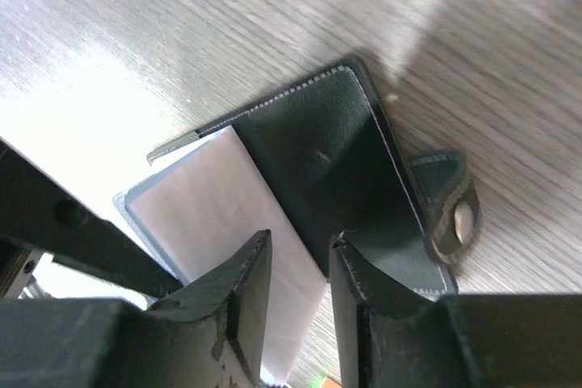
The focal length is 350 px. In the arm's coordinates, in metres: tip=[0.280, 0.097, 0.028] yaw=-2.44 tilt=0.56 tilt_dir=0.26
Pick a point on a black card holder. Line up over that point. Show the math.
Black card holder: at (314, 131)
Spot straight below the gripper: (319, 216)
Offset right in the image ≈ -0.004 m
Offset up in the image ≈ 0.042 m
Image right, in the arm's axes = (cos(yaw), sin(yaw)) = (cos(-2.44), sin(-2.44)) = (-0.764, -0.645)
Image up, in the arm's axes = (-sin(yaw), cos(yaw)) = (0.645, -0.764)
Move = offset right × image right + offset up × image up = -0.004 × (-0.764, -0.645) + 0.042 × (0.645, -0.764) = (0.030, -0.030) m
New position = tip + move = (0.280, 0.097) + (0.030, -0.030) = (0.310, 0.067) m
Distance to move = √(0.030² + (-0.030)²) = 0.042 m
Lined up to begin with (within 0.02 m)? 0.042 ≥ 0.02, so no
